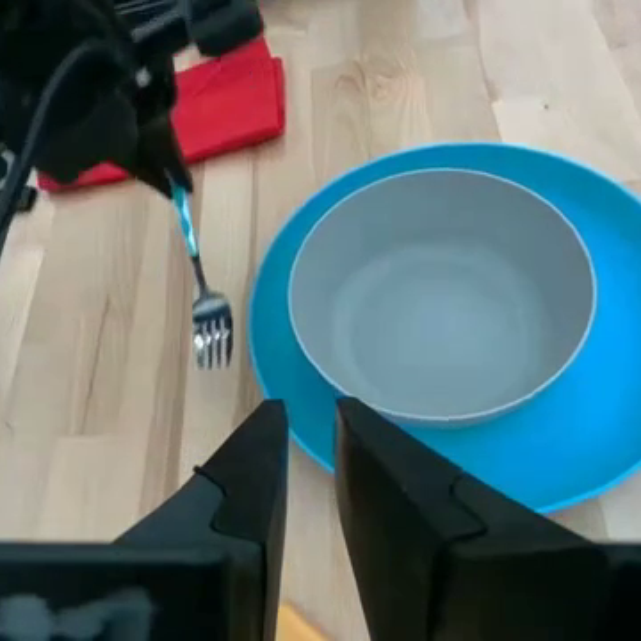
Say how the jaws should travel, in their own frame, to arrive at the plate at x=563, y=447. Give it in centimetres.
Right: 15.2cm, down: 11.1cm, forward: 16.3cm

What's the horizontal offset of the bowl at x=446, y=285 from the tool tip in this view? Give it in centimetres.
Right: 11.2cm

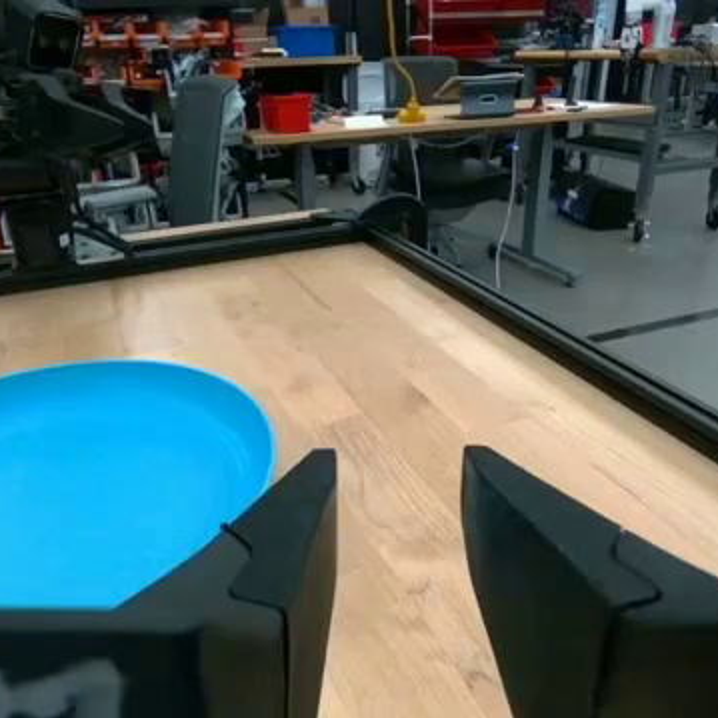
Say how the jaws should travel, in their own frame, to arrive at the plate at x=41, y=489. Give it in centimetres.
Left: 17.4cm, down: 13.5cm, forward: 21.4cm

